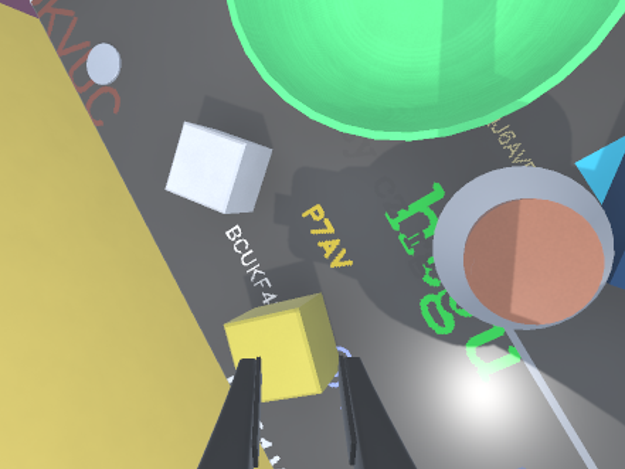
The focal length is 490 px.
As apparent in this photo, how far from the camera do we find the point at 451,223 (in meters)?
0.146

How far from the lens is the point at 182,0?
0.250 m

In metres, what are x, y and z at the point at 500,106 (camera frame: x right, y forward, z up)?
(0.064, 0.171, 0.044)

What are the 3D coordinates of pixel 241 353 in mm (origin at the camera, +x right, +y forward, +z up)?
(-31, 214, -52)

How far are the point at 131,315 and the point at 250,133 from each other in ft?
1.755

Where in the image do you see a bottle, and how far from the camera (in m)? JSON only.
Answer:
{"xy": [523, 248], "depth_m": 0.118}

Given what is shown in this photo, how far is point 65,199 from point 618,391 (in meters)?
0.704

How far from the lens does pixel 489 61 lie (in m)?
0.199

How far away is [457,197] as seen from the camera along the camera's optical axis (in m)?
0.149

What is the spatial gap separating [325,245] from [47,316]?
476mm

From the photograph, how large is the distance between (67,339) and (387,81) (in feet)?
1.744

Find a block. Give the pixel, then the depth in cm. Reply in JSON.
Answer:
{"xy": [286, 346], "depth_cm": 20.7}

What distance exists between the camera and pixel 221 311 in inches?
10.13

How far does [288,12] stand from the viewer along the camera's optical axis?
21.4 cm

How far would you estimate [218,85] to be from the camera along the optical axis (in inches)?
9.76

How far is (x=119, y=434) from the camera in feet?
1.900

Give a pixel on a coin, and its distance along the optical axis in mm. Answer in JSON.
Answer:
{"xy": [104, 64], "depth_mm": 265}
